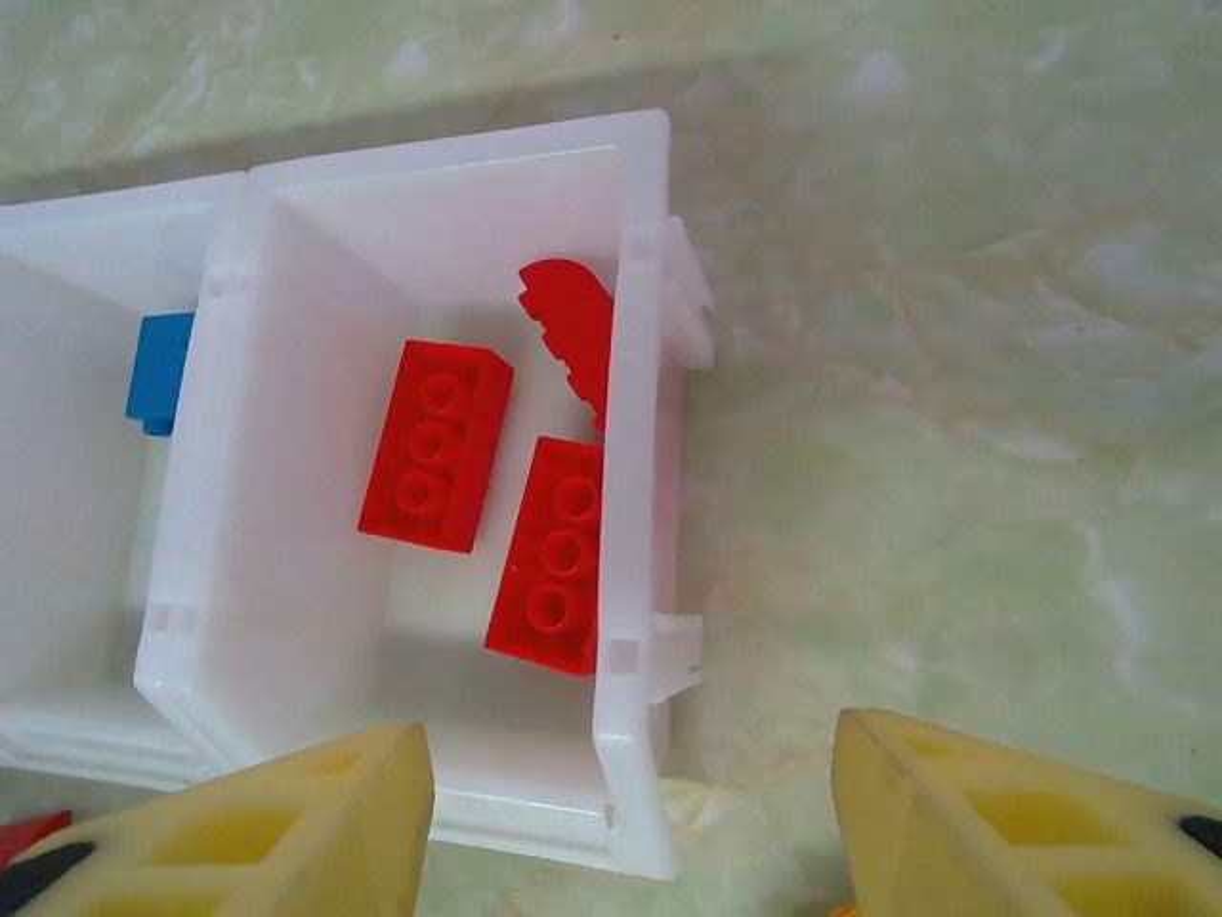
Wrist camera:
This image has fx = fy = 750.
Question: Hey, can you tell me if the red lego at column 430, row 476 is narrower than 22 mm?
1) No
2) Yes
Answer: 1

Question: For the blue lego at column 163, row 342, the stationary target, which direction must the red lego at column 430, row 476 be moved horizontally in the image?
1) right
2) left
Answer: 2

